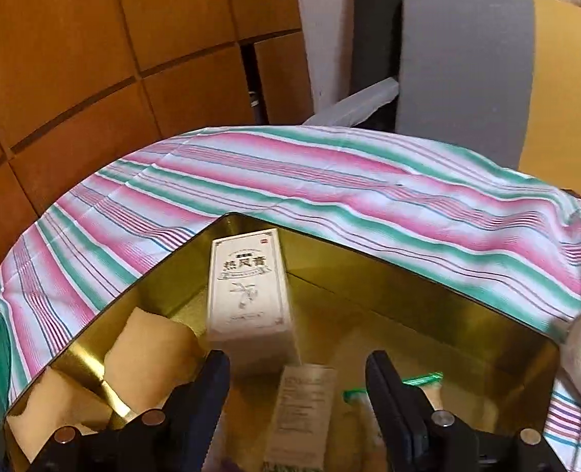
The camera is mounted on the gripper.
Comparing how far point (288, 26) and point (344, 213) are from the camera, the farther is point (288, 26).
The image puts point (278, 288) at a depth of 19.2 centimetres.
Of the two, point (347, 163) and point (162, 307), the farther is point (347, 163).
The distance from the camera to point (121, 196) is 47.1 centimetres.
The distance between the lens and point (334, 134) is 42.6 centimetres.
